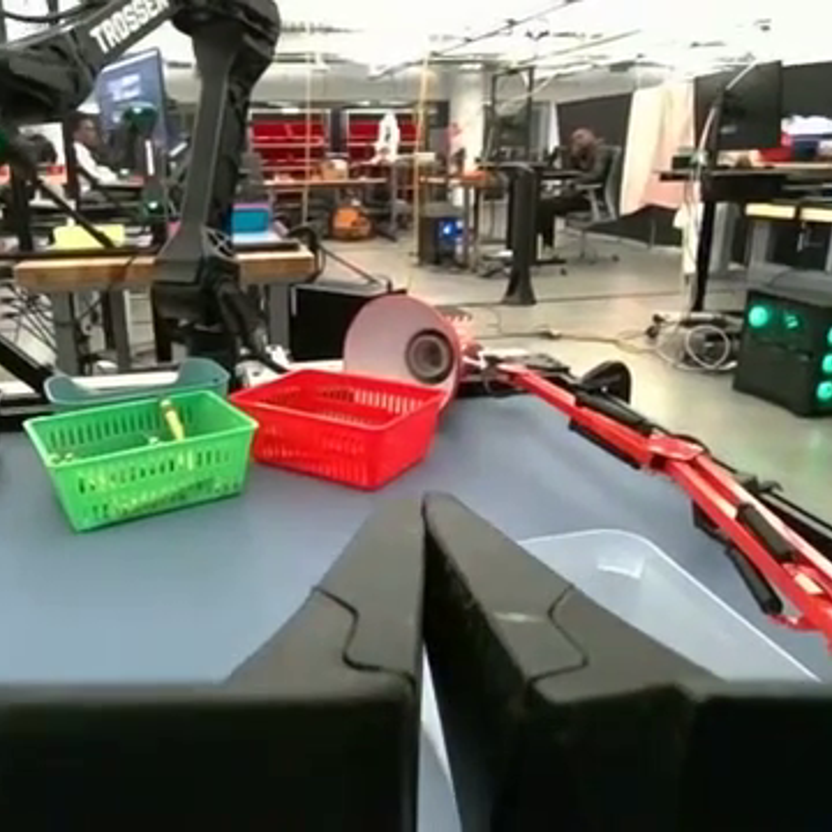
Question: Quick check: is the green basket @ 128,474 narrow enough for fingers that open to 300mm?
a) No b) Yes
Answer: b

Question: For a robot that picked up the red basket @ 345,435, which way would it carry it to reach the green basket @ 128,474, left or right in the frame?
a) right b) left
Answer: b

